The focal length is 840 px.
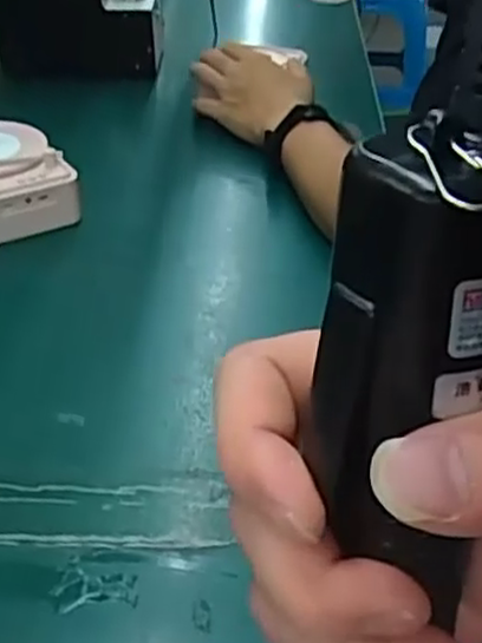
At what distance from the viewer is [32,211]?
0.694 metres

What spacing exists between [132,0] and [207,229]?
0.396 meters

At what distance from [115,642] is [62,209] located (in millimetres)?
398

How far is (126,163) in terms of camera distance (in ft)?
2.688

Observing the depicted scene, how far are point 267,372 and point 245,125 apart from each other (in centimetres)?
68.2

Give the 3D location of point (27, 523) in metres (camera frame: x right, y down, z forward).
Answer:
(-0.114, 0.109, 0.462)

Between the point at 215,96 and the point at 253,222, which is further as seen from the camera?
the point at 215,96

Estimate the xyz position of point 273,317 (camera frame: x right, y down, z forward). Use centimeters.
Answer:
(2.5, -0.3, 62.0)

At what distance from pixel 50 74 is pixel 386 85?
6.667 ft

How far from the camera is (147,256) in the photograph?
2.309 ft

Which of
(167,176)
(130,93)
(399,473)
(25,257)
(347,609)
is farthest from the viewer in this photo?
(130,93)

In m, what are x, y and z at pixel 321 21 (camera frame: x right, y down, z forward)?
(0.135, -0.497, 1.377)

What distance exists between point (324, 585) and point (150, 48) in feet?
2.906

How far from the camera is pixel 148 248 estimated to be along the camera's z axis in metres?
0.706

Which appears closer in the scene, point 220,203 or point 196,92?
point 220,203

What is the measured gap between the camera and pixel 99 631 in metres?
0.409

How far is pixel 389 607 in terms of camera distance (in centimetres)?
18.0

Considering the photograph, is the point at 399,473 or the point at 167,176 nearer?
the point at 399,473

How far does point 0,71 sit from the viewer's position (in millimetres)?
1003

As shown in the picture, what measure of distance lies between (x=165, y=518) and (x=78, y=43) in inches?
27.04

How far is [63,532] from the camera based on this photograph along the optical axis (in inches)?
17.98

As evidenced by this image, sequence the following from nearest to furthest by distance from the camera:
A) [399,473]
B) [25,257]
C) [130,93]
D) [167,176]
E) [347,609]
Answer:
[399,473] → [347,609] → [25,257] → [167,176] → [130,93]

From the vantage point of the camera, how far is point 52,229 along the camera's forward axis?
70.8 centimetres
